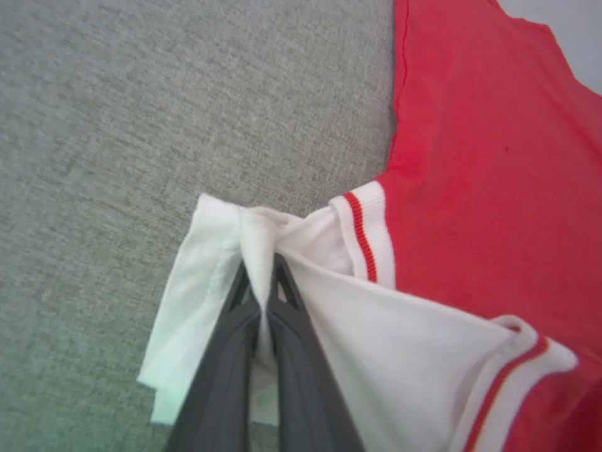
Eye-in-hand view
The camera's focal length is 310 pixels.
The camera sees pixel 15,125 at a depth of 8.0cm.
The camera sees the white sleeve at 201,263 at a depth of 9.4cm.
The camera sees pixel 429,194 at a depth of 13.7cm.
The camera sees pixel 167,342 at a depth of 8.8cm.
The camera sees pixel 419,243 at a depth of 12.9cm.
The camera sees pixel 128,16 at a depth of 10.0cm.
